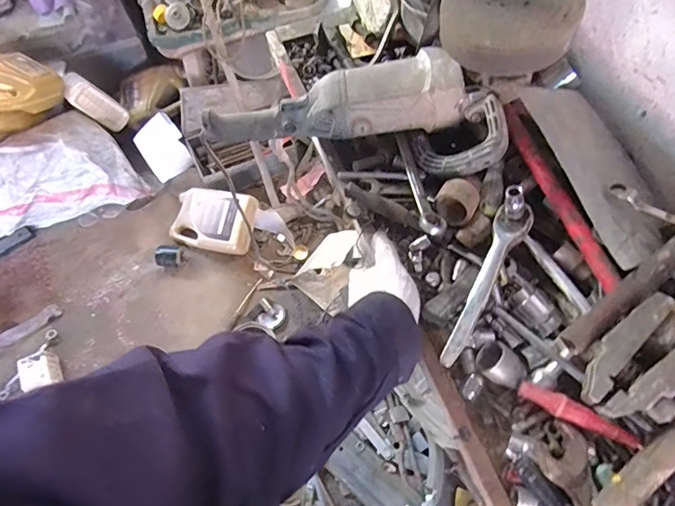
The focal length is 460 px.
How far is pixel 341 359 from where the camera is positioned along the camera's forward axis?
40.3 centimetres

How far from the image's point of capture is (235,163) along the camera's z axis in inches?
65.08

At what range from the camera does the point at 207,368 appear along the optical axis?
330 millimetres

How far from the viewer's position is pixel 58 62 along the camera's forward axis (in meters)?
1.711

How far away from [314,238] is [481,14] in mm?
1220

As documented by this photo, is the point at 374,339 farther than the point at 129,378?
Yes

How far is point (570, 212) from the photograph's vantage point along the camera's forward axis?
1.752 ft

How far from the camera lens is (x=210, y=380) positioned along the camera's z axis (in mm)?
319

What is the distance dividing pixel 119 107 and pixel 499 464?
170.0 cm

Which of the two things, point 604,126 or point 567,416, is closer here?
point 567,416

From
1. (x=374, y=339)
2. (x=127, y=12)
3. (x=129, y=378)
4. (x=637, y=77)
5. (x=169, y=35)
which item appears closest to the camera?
(x=129, y=378)

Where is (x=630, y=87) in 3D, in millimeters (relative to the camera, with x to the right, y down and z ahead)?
(361, -204, 562)

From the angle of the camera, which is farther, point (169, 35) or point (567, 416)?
point (169, 35)

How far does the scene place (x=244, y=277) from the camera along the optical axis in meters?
1.613

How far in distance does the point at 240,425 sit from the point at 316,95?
42.9 centimetres

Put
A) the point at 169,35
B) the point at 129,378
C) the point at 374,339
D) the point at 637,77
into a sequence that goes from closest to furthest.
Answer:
the point at 129,378, the point at 374,339, the point at 637,77, the point at 169,35

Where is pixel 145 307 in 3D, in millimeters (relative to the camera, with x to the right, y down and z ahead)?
(-661, 188, 1566)

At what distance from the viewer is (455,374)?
522 millimetres

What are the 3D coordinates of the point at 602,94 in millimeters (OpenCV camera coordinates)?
(349, -209, 600)

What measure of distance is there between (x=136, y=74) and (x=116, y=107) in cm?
21.5

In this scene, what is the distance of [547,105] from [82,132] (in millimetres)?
1532

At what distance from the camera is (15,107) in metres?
1.469

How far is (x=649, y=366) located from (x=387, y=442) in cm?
103.4
